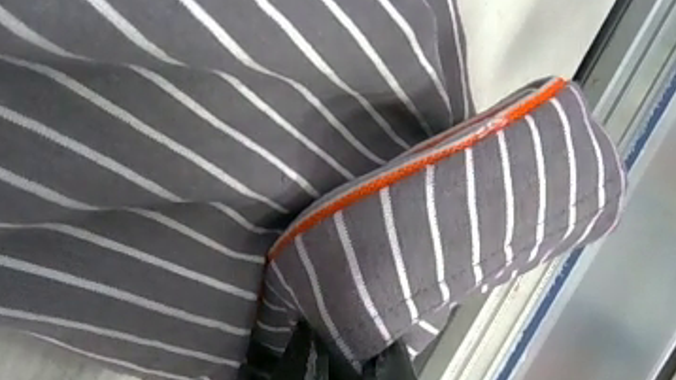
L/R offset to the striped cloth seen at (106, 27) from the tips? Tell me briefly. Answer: Estimate: 3.0 centimetres left.
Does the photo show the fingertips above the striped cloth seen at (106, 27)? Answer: No.
